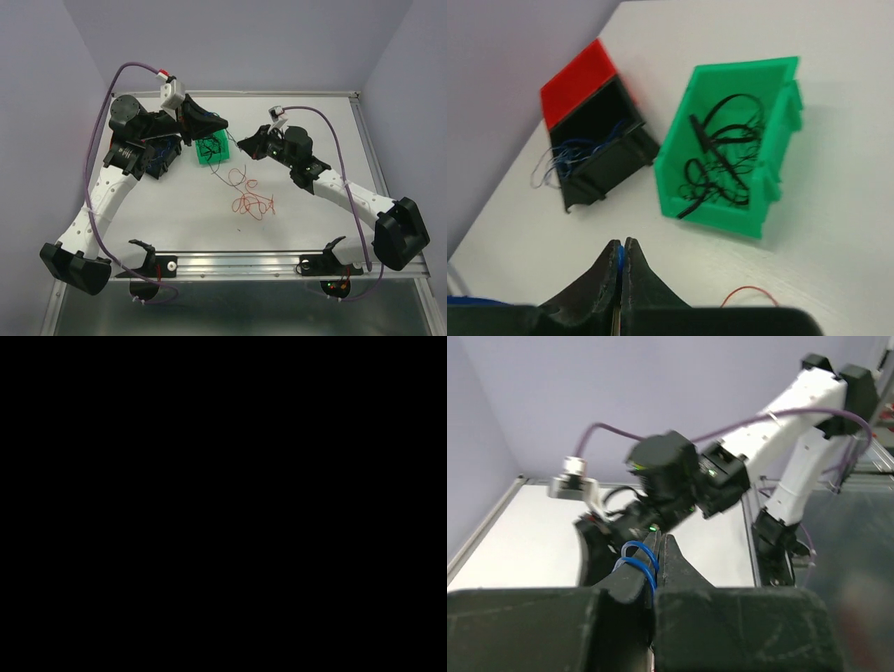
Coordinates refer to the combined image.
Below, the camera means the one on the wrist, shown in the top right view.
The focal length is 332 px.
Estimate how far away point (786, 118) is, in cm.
34.0
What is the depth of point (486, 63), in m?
0.600
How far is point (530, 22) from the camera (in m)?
0.620
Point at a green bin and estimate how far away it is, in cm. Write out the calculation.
Location: (726, 219)
Edges: (704, 224), (753, 61)
Size in pixels = √((753 - 704)² + (224 - 61)²) = 170 px
Physical size ≈ 18.1 cm
Distance from the camera = focal length × physical size / size in pixels = 332 × 18.1 / 170 = 35.3 cm
